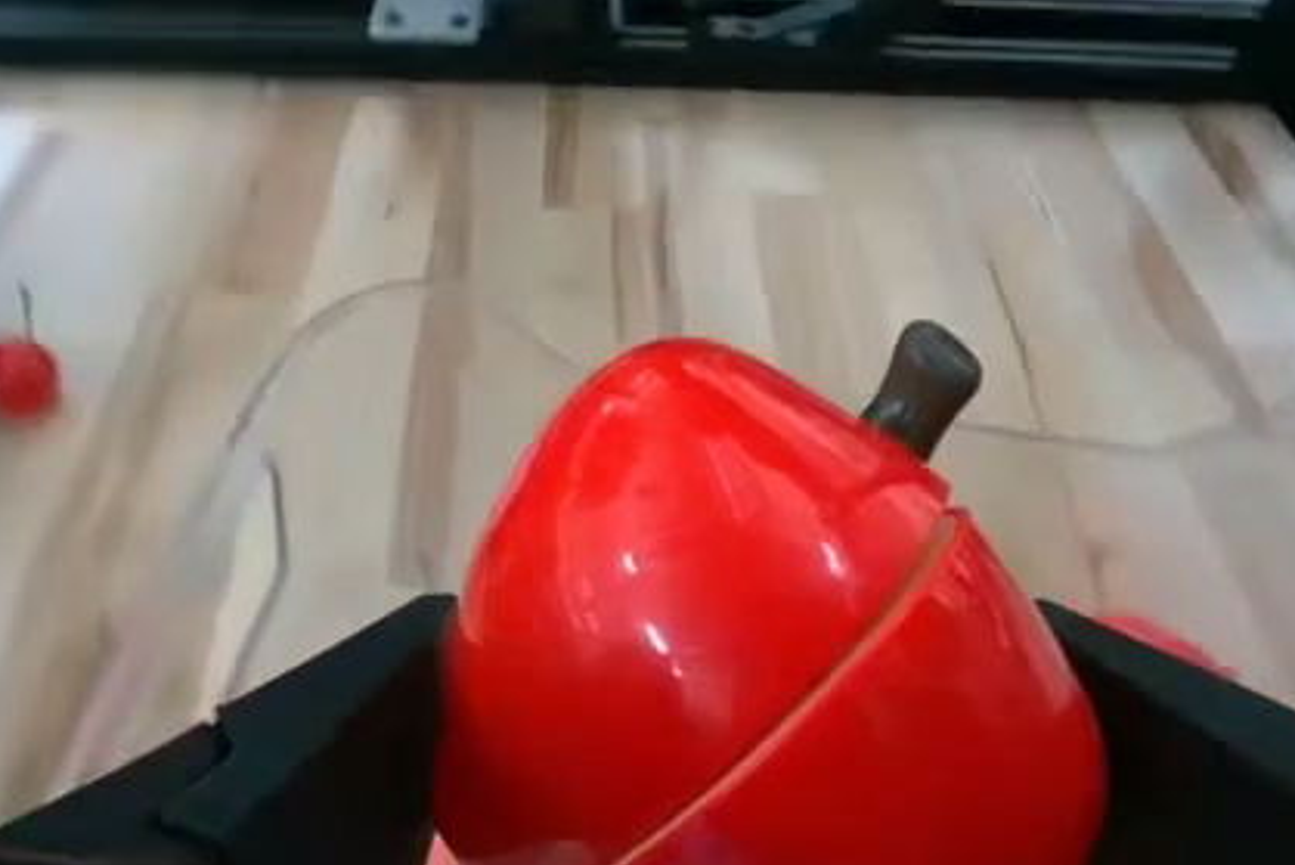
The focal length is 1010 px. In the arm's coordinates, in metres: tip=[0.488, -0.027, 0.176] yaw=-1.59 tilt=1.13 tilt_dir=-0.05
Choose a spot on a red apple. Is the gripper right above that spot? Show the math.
Red apple: pixel (763, 677)
Where the gripper would land: (733, 640)
Error right in the picture ≈ -0.004 m
Error up in the picture ≈ -0.026 m
Picture right, in the arm's axes = (cos(yaw), sin(yaw)) = (cos(-1.59), sin(-1.59)) = (-0.019, -1.000)
Picture up, in the arm's axes = (-sin(yaw), cos(yaw)) = (1.000, -0.019)
Move = error right × picture right + error up × picture up = -0.004 × (-0.019, -1.000) + (-0.026) × (1.000, -0.019) = (-0.026, 0.004) m
New position = tip + move = (0.488, -0.027) + (-0.026, 0.004) = (0.462, -0.023) m
Distance to move = √((-0.026)² + 0.004²) = 0.026 m
Lined up (within 0.02 m)? 0.026 ≥ 0.02, so no
